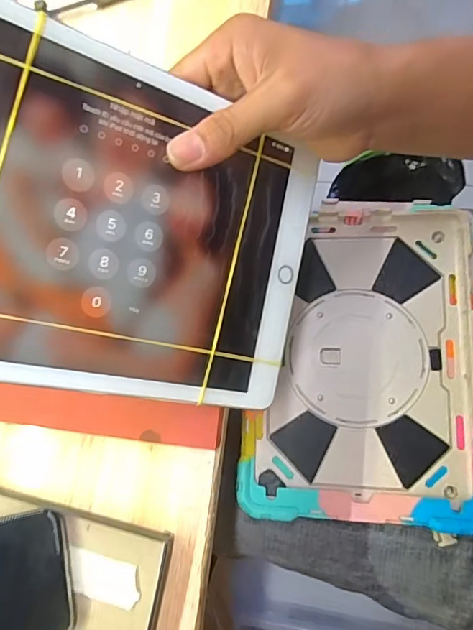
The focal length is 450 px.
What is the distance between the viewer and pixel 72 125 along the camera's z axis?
0.211 metres

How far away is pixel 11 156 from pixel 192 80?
0.104m

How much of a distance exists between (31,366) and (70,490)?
0.368 ft

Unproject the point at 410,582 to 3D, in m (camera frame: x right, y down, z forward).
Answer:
(0.133, 0.211, 0.363)

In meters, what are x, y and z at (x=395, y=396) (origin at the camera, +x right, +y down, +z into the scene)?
(0.125, 0.067, 0.378)

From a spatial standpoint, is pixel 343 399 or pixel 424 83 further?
pixel 343 399

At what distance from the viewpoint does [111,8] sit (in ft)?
1.127

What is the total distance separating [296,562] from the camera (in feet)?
1.229

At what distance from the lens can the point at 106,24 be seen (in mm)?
350

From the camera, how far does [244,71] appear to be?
237mm

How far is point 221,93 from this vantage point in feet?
0.827

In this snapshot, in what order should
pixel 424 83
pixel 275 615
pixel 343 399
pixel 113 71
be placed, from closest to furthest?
pixel 113 71 → pixel 424 83 → pixel 343 399 → pixel 275 615

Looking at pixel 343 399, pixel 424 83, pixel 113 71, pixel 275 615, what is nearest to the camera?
pixel 113 71

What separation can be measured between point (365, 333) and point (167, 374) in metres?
0.206

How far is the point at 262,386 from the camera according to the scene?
0.274 metres

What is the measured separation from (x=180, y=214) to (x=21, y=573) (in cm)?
22.3

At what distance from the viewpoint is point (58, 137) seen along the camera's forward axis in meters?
0.207

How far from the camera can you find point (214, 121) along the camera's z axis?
23.3 centimetres

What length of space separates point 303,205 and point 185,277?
0.092m

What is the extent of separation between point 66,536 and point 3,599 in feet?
0.148

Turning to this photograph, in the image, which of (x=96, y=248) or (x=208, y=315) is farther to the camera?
(x=208, y=315)

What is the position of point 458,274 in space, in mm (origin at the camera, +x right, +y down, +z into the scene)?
(178, -32, 392)
